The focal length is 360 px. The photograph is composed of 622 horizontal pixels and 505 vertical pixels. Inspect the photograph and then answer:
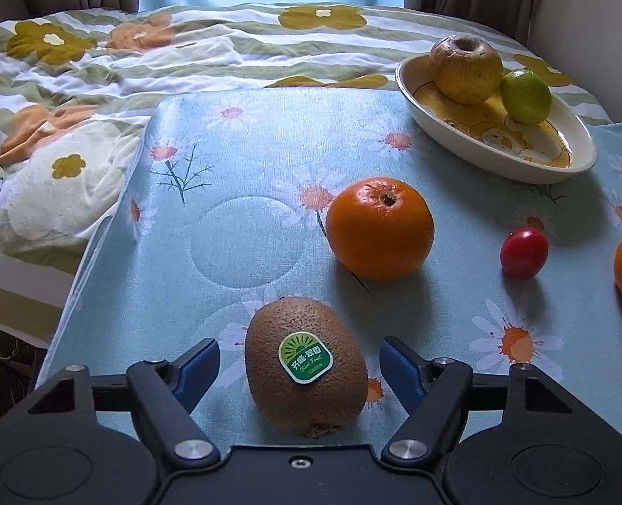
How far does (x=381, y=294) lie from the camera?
0.630 feet

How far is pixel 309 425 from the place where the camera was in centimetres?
12.6

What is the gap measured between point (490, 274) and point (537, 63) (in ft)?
3.600

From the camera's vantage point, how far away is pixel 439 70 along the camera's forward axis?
0.933 ft

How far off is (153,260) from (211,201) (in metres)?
0.056

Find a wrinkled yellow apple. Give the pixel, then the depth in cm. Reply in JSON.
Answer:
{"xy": [465, 61], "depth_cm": 26.5}

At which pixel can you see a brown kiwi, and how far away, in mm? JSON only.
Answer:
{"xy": [305, 365], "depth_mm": 131}

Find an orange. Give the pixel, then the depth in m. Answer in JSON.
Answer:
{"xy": [379, 228], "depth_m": 0.170}

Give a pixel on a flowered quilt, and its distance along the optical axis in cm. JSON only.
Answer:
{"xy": [38, 119], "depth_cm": 63.1}

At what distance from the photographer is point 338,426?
0.129m

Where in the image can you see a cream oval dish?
[546,163]

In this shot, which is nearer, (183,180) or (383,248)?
(383,248)

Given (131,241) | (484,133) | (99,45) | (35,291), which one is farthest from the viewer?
(99,45)

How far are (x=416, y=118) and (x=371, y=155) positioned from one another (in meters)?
0.051

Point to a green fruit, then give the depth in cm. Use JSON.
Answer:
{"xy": [527, 96], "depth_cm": 26.6}

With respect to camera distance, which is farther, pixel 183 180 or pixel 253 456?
pixel 183 180

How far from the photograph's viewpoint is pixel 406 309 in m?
0.186

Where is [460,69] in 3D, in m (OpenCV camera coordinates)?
(0.131, -0.160, 0.269)

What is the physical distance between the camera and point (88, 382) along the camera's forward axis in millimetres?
78

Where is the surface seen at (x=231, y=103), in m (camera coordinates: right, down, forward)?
(-0.072, -0.137, 0.307)

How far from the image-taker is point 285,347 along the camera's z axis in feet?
0.444

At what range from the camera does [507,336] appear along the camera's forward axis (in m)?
0.175

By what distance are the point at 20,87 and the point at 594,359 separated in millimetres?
1169
